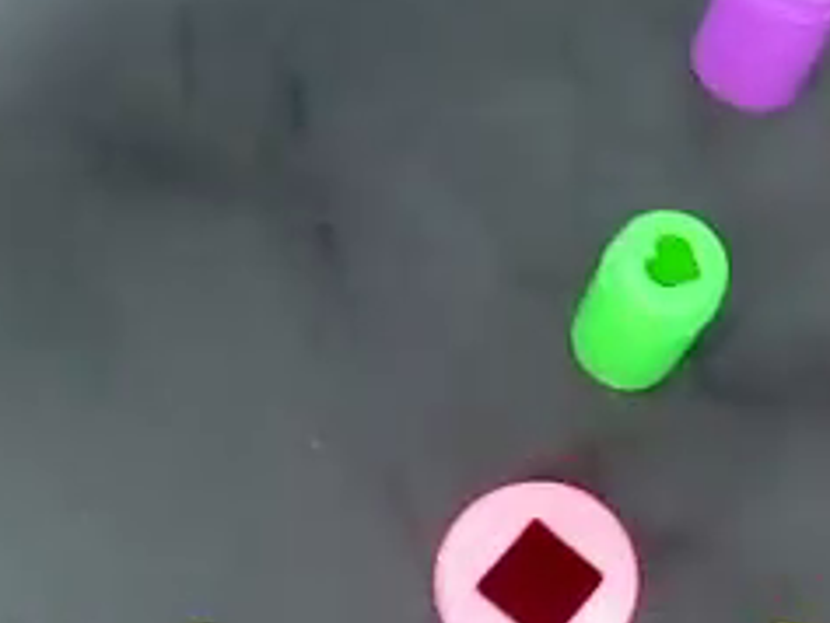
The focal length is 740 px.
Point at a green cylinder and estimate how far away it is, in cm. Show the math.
Position in the image: (653, 299)
Endpoints: (599, 262), (694, 334)
Size in the image = √((694 − 599)² + (334 − 262)²) = 119 px
Real size ≈ 2.3 cm
Depth = focal length × real size / size in the image = 740 × 2.3 / 119 = 14.3 cm
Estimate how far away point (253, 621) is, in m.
0.174
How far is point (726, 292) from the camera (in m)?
0.190
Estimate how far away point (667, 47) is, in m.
0.207
